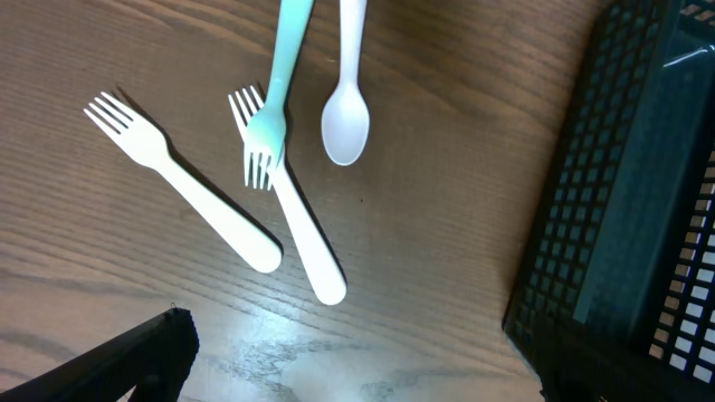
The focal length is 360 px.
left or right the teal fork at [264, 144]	left
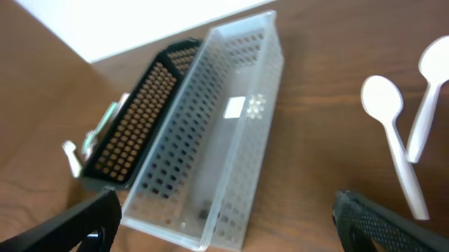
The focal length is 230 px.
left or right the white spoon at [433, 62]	right
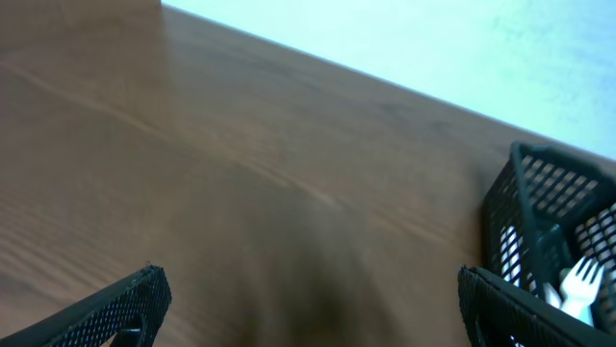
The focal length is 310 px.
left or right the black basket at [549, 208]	right
